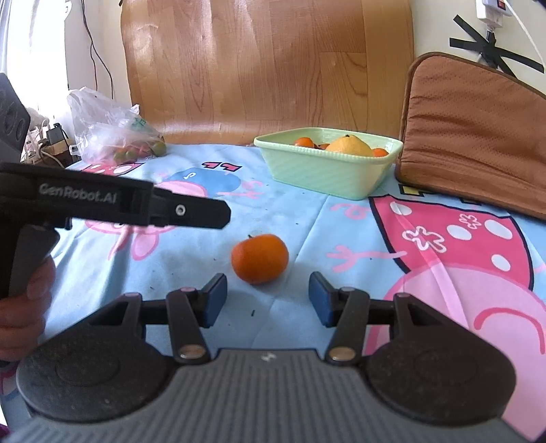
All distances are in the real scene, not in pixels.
(1) Next, the distance between point (x=453, y=213) and point (x=290, y=288).
Solution: Approximately 22.1 centimetres.
(2) Are the camera and point (x=59, y=291) less than 9.2 centimetres apart? Yes or no?
Solution: No.
(3) Give the 3D distance separating point (x=59, y=291) and point (x=362, y=93).
Solution: Approximately 54.4 centimetres.
(4) Taking depth into account, what's the distance between point (x=271, y=120) and point (x=238, y=215)?
Solution: Approximately 35.2 centimetres.
(5) Find which of point (x=238, y=215) and point (x=362, y=93) lies farther from the camera.
Solution: Point (x=362, y=93).
(6) Is point (x=290, y=288) nearer the camera than point (x=271, y=120) is? Yes or no?
Solution: Yes.
(7) What's the range from the camera to point (x=303, y=228)?
Solution: Approximately 23.2 centimetres.
